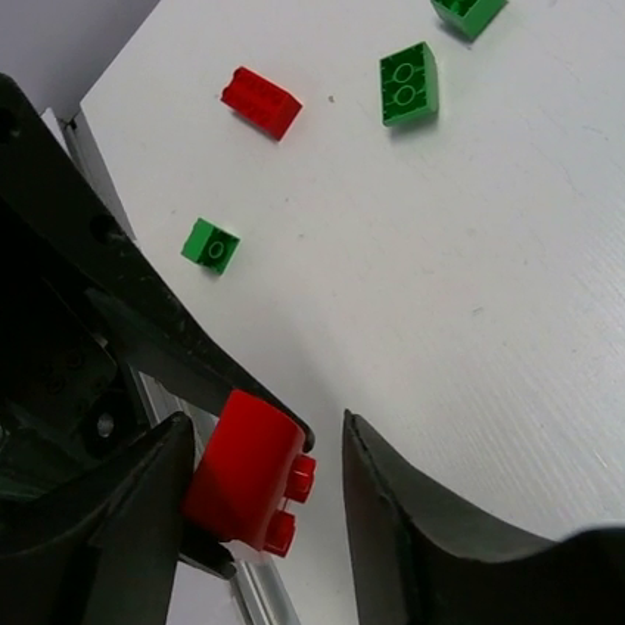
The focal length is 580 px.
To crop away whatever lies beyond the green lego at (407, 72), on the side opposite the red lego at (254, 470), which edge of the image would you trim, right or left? right
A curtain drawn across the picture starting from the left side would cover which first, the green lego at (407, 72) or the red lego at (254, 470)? the red lego
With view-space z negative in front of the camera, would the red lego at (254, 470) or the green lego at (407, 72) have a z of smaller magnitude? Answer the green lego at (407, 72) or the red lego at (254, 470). the red lego
